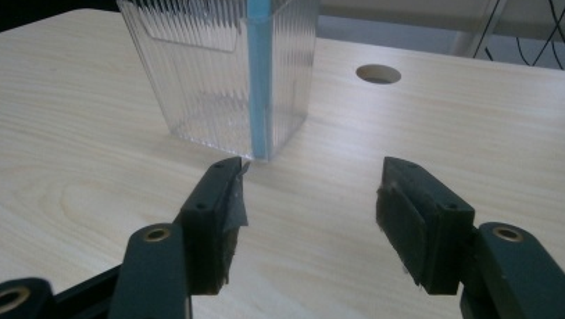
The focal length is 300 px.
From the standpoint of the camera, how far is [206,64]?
0.610 feet

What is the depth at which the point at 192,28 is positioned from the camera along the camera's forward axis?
0.247 metres

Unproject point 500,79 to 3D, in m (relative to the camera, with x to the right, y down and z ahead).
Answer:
(0.236, -0.087, 0.323)

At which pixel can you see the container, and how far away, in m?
(206, 70), 0.189 m

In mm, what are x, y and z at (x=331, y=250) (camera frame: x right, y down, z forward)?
(28, 52, 174)

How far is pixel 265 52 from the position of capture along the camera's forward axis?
167mm

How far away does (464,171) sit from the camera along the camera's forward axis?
218mm

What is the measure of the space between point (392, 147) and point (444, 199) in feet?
0.576

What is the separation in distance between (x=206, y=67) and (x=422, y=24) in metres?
1.392

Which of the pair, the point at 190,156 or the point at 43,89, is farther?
the point at 43,89

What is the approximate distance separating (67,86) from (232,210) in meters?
0.341

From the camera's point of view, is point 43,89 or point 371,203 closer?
point 371,203

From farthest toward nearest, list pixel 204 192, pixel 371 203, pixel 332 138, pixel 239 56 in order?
pixel 332 138 > pixel 371 203 > pixel 239 56 > pixel 204 192

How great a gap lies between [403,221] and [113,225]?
178mm

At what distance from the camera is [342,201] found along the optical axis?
0.655 feet

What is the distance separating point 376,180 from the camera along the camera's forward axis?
0.213m

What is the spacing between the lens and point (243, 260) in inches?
6.71

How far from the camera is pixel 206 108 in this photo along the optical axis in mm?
214
